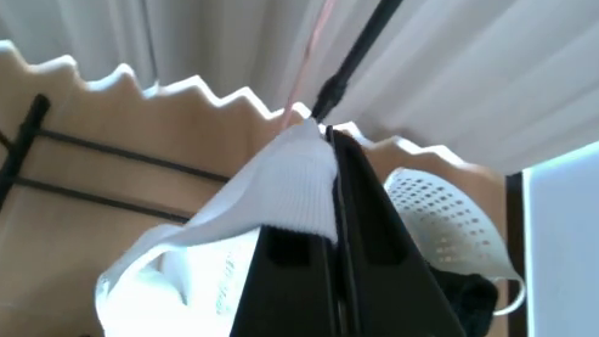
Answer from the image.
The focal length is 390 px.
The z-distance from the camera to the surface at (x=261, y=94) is 136.2 centimeters.
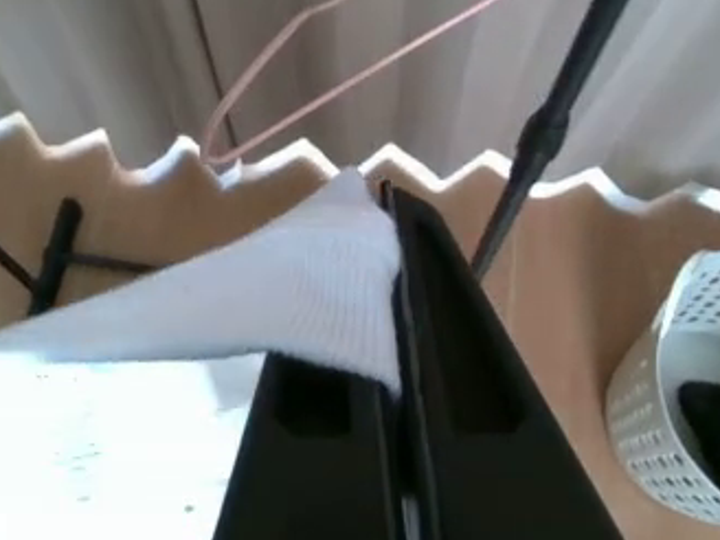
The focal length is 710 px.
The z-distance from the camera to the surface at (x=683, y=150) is 124.4 centimeters.
